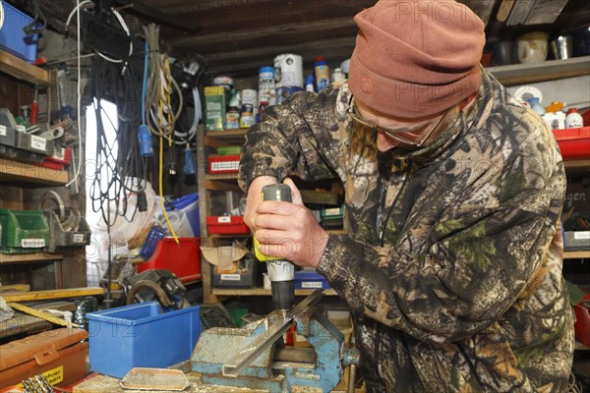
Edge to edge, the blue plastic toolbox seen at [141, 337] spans 12.5 cm.
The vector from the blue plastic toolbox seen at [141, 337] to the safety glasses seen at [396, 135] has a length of 62.8 cm.
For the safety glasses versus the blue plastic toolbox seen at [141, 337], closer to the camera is the safety glasses.
